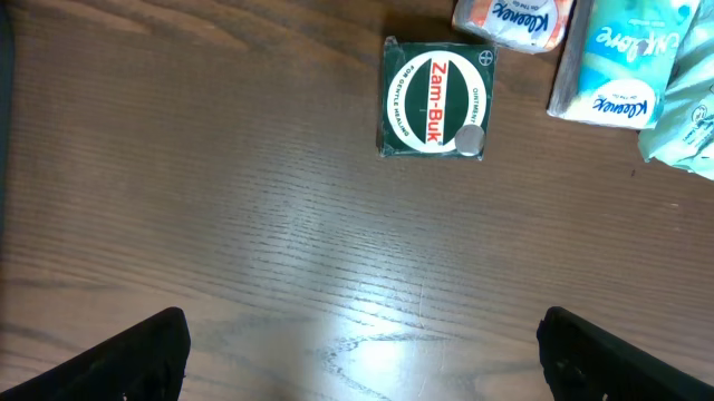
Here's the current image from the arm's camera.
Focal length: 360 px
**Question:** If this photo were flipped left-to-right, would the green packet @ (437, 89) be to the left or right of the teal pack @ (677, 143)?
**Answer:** right

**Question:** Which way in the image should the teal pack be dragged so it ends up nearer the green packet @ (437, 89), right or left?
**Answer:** left

